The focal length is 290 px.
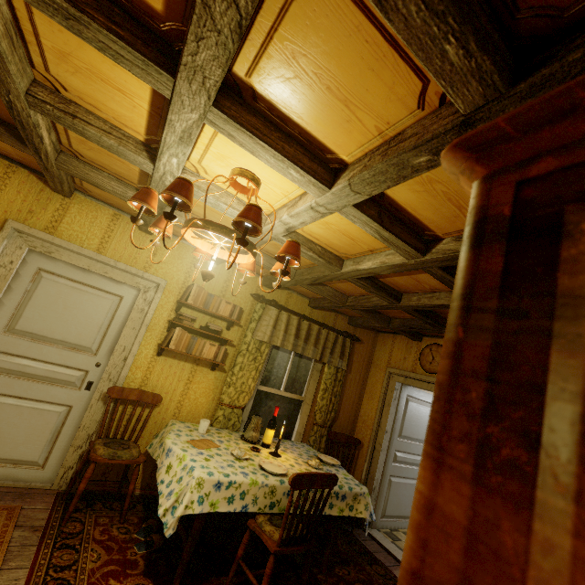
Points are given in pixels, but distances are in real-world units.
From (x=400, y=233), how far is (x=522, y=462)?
1767mm

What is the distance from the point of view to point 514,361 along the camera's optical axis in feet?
0.82

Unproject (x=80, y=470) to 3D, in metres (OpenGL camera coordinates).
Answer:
(-2.07, -1.74, -2.87)

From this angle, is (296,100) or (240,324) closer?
(296,100)

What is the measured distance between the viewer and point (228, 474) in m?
2.42

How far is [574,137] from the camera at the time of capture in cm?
28

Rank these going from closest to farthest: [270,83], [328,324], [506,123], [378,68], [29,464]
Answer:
[506,123] → [378,68] → [270,83] → [29,464] → [328,324]

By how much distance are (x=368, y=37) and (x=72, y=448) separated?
407 centimetres

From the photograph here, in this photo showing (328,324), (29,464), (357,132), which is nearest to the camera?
(357,132)

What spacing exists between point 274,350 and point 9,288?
3033 mm

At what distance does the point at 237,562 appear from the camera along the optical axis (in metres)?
2.39

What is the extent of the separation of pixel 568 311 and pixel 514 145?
19 centimetres

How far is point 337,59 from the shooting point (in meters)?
1.03

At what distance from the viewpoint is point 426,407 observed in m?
4.94

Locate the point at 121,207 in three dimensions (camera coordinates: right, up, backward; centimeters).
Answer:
(-192, 95, -327)

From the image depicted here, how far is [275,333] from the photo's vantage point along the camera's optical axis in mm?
4035

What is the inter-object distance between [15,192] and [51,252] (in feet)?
2.12

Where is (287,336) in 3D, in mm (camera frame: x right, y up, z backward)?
(-71, -623, -4113)

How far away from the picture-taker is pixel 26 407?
289cm

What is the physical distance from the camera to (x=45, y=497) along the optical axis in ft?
9.13

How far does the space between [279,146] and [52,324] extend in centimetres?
308

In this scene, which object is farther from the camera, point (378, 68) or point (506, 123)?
point (378, 68)

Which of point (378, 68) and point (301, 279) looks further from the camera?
point (301, 279)
